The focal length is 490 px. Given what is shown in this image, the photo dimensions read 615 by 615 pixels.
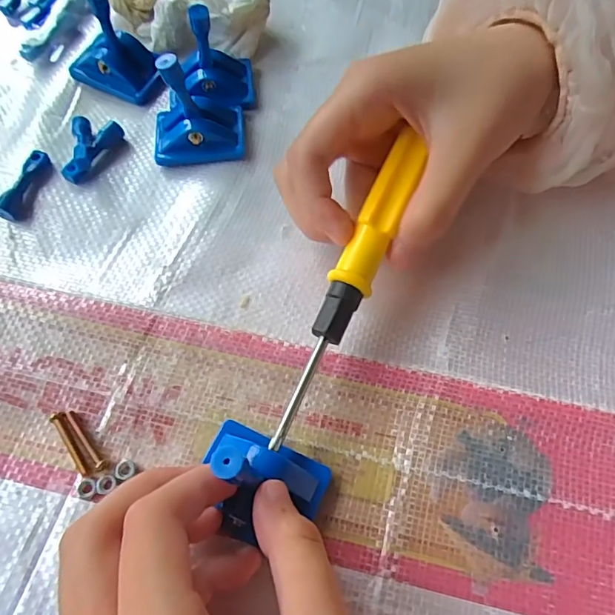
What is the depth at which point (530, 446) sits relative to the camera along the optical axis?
182 millimetres

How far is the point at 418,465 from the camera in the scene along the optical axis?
180mm

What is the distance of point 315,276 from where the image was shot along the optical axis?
0.22 meters

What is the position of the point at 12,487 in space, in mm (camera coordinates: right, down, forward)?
(-107, 66, 178)

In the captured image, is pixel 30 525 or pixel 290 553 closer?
pixel 290 553

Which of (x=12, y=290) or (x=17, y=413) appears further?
(x=12, y=290)

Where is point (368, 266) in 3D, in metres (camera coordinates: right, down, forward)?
(0.023, -0.016, 0.186)

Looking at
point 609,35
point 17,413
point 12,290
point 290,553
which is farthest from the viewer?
point 12,290

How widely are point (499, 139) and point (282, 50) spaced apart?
0.512 feet

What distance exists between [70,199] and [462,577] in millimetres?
228

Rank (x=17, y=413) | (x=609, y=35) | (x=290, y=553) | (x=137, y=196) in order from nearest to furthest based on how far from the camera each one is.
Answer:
(x=290, y=553), (x=609, y=35), (x=17, y=413), (x=137, y=196)

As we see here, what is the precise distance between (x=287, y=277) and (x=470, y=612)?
14.0 centimetres

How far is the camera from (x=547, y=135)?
0.660 ft

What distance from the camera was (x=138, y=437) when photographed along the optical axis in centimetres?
18.6

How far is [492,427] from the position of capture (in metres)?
0.18

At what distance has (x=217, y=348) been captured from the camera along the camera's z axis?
0.654 ft

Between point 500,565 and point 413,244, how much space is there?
4.60 inches

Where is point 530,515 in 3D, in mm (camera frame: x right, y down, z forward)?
(78, 73, 172)

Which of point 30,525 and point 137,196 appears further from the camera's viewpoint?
point 137,196

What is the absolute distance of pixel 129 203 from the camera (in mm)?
235

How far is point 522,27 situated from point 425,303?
11.3 centimetres

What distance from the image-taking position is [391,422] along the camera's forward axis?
0.614ft

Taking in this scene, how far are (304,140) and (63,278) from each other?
0.12 meters
